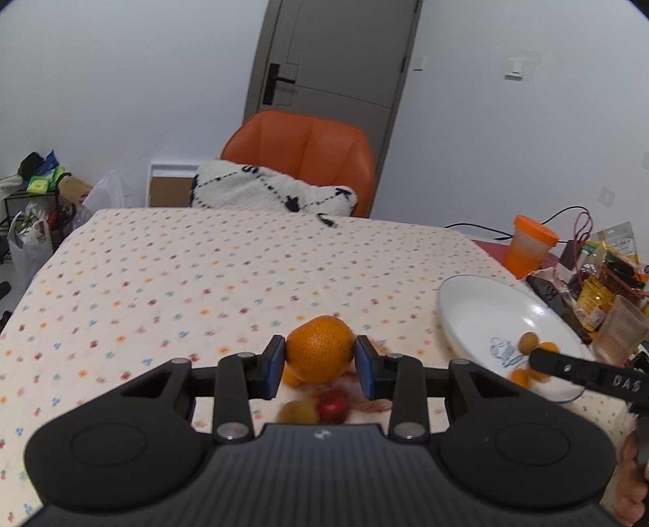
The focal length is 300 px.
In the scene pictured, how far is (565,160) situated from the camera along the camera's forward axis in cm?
71.2

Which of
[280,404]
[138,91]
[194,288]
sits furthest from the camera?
[138,91]

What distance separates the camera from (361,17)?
1.259m

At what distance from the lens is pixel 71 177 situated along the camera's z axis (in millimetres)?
1110

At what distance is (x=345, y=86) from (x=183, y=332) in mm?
1693

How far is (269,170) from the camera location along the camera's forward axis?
82.1cm

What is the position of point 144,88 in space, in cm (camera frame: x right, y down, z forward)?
(-93.2, -95.7, 116.3)

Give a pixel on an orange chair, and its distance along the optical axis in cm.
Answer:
(300, 150), 91.7 cm

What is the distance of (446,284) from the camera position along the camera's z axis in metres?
0.320

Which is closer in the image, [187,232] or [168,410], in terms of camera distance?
[168,410]

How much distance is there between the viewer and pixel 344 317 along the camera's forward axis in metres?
0.298

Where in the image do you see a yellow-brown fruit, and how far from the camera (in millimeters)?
(298,412), 172 millimeters

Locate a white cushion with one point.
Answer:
(268, 191)

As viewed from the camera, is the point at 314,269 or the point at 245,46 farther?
the point at 245,46

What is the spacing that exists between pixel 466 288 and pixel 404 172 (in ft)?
4.673

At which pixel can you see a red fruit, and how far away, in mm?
[334,405], 183 mm

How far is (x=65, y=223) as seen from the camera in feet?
3.998

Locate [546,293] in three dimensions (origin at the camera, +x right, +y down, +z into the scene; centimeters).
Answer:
(39.1, 4.1, 42.0)

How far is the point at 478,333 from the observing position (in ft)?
1.001

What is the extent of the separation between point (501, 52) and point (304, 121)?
3.068ft

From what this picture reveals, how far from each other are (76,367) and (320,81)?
67.08 inches
